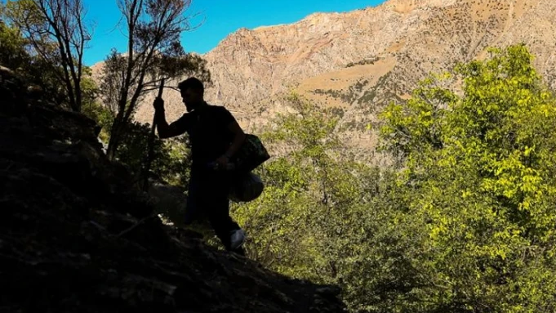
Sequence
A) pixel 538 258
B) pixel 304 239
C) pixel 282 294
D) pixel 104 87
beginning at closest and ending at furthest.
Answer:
pixel 282 294, pixel 538 258, pixel 304 239, pixel 104 87

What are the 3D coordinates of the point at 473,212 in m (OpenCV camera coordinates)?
(6.56, 1.90, 14.68)

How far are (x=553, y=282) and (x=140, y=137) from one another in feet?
81.1

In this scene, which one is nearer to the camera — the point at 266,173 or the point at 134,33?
the point at 134,33

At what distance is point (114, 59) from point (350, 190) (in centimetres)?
1478

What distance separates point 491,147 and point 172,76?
52.0ft

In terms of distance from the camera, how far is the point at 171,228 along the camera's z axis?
256 inches

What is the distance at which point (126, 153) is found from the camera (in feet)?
98.7

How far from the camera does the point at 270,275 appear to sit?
22.8 feet

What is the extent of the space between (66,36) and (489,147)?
18165mm

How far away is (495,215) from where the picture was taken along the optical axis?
50.7ft

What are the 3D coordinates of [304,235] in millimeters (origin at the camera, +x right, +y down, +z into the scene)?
(1314, 3714, 21406)

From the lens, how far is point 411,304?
13.8m

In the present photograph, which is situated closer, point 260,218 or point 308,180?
point 260,218

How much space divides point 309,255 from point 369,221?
13.1 ft

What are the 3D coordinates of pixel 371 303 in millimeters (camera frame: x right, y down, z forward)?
(3004, 4708, 14397)

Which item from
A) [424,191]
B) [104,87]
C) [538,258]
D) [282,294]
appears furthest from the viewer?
[104,87]

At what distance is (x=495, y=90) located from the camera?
19569 mm

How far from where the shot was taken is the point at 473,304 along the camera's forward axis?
13845 millimetres

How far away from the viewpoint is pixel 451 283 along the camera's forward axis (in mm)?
13643

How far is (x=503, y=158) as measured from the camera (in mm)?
18347

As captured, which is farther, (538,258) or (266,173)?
(266,173)

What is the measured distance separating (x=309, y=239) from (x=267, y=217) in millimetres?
3515
